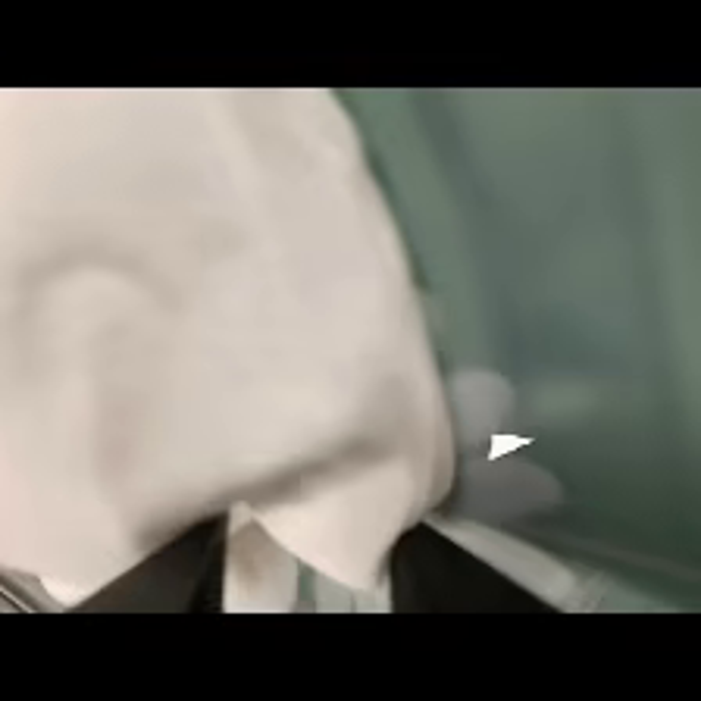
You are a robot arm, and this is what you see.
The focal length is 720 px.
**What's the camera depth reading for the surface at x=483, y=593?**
0.14 m

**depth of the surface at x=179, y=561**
0.15 m

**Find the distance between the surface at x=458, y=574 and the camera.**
0.15 m

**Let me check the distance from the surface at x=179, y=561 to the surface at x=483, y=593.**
0.06 m

